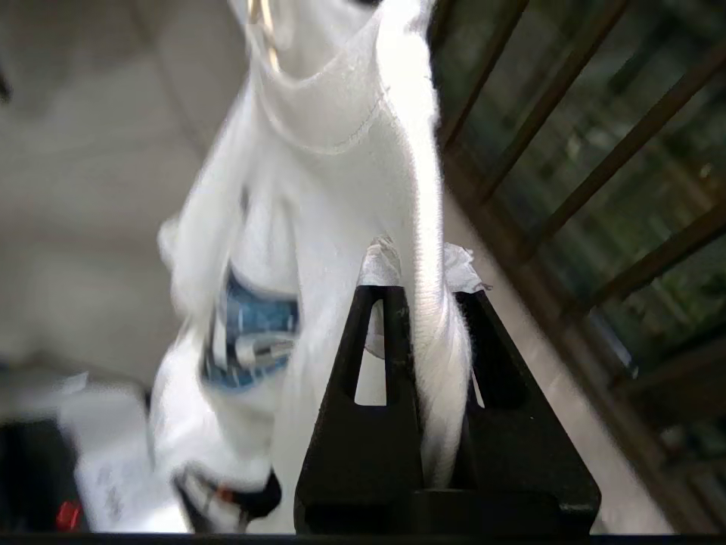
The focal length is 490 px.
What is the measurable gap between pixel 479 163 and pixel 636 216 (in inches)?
12.30

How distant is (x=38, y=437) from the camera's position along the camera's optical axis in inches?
24.64

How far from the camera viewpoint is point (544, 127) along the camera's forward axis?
72.3 centimetres

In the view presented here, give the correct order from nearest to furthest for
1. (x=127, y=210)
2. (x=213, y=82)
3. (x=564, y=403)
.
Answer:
(x=564, y=403) < (x=127, y=210) < (x=213, y=82)

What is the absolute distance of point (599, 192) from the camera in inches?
26.90

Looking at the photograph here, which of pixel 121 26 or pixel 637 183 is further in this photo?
pixel 121 26

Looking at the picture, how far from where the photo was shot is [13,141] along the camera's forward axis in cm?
115.5

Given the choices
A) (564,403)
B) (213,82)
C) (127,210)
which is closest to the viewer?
(564,403)

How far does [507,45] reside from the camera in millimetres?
724

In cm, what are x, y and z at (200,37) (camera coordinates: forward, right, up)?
(145.3, -48.2, 69.5)

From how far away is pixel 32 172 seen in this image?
112.3 centimetres

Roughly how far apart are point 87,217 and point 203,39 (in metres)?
0.685

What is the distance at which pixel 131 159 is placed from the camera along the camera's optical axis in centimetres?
119.5

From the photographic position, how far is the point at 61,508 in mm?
594

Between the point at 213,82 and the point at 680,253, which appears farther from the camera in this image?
the point at 213,82

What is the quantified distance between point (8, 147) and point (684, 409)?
4.754ft

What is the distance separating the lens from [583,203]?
69.8 cm

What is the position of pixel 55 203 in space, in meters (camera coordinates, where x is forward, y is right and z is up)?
(1.096, -0.683, 0.154)

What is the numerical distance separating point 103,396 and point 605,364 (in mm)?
745

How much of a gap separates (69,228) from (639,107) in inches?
43.21

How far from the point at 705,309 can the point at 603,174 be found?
0.716ft

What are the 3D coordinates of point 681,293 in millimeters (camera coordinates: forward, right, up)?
(638, 427, -28)

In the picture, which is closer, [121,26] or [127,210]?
[127,210]
